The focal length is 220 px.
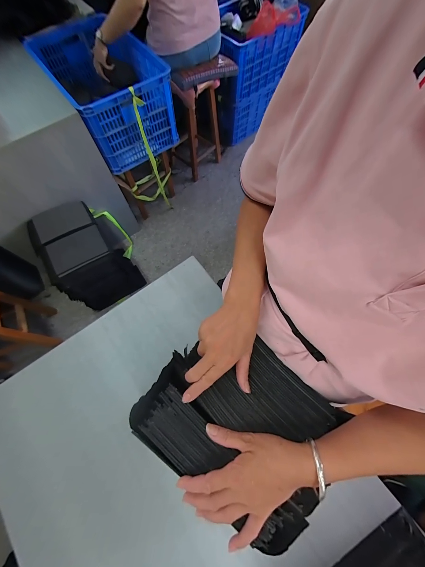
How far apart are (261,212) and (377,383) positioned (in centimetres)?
27.7

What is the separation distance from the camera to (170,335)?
1.735 ft

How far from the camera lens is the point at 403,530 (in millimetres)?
391

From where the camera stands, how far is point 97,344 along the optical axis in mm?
530

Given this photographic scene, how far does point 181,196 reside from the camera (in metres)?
1.550

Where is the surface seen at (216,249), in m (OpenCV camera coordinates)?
(0.028, -0.216, 1.432)

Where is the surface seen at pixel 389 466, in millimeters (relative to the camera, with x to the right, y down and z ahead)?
(214, 221, 272)

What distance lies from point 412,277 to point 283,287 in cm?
13.1

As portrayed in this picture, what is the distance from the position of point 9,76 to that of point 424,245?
53.88 inches

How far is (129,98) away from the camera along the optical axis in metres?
0.860

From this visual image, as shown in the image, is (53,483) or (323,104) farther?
(53,483)

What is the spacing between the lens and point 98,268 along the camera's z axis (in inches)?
37.23

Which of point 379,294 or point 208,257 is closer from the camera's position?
point 379,294

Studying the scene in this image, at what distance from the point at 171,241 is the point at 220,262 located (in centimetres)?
35.4

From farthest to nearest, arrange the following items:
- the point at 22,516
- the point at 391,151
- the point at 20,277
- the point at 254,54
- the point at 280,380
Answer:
the point at 254,54 → the point at 20,277 → the point at 22,516 → the point at 280,380 → the point at 391,151

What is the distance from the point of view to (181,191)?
1.569 m

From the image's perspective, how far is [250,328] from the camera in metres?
0.330

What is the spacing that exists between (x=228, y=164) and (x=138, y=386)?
1651 millimetres

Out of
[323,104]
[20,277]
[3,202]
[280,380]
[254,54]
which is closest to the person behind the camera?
[323,104]

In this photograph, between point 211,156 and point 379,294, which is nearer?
point 379,294

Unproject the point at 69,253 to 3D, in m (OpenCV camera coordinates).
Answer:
(-0.555, -0.117, 0.871)

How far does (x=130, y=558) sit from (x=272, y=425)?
1.136 feet

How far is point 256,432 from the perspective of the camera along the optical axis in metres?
0.319
